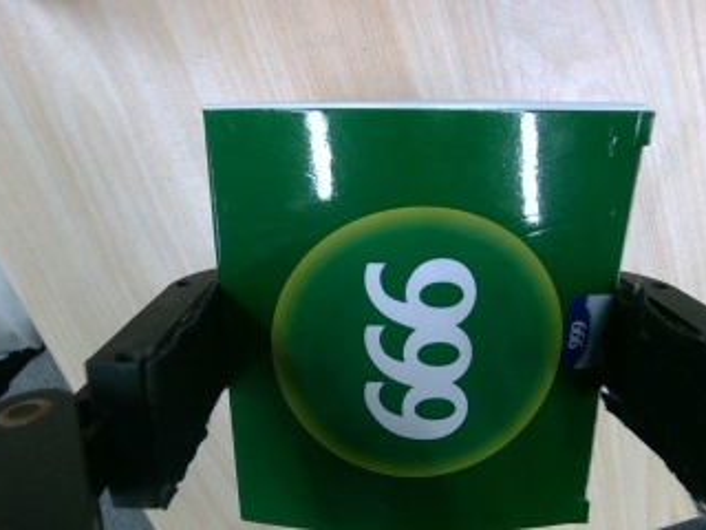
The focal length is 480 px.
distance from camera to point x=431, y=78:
185 mm
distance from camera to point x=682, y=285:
209 mm
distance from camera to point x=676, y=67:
184 mm
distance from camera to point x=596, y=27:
180 mm
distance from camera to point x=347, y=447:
92 mm
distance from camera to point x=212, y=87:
187 mm
